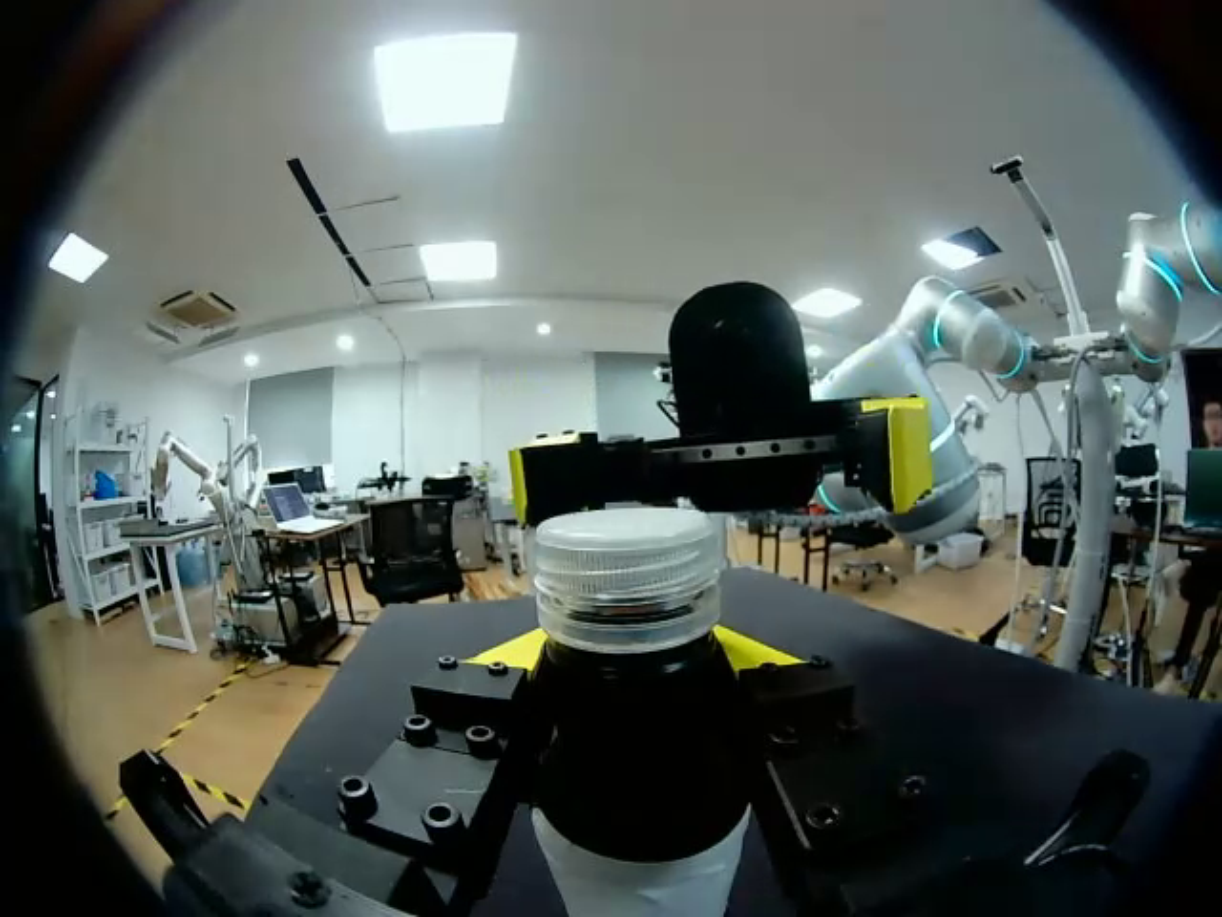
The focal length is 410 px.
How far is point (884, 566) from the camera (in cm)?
272.4
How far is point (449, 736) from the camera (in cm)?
6.3
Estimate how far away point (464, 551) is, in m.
3.17
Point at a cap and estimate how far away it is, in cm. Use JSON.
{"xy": [625, 577], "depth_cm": 8.1}
